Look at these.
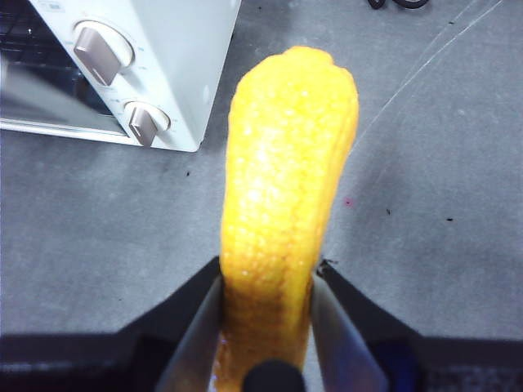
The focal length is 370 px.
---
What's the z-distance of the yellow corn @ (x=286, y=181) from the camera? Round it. Roughly 10 centimetres.
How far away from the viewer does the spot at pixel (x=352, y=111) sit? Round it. Roughly 10 centimetres.
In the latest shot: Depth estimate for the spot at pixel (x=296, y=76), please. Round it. Roughly 10 centimetres.
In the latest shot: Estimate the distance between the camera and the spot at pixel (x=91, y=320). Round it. Roughly 31 centimetres.
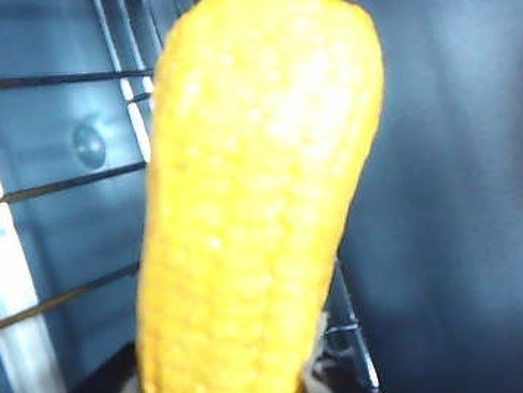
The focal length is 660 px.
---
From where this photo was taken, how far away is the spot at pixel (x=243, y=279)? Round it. Roughly 10 centimetres.
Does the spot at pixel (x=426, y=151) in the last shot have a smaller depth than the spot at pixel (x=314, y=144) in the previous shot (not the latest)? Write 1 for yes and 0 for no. 0
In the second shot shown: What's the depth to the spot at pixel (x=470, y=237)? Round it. Roughly 29 centimetres.
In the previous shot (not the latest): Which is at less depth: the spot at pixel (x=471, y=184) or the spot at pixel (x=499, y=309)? The spot at pixel (x=499, y=309).
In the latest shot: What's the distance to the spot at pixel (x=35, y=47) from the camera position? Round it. Roughly 22 centimetres.
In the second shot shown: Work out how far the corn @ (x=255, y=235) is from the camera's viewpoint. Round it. Roughly 10 centimetres.
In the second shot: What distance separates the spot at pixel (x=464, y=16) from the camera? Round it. Roughly 27 centimetres.
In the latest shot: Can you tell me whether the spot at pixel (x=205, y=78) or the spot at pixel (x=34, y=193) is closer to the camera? The spot at pixel (x=205, y=78).
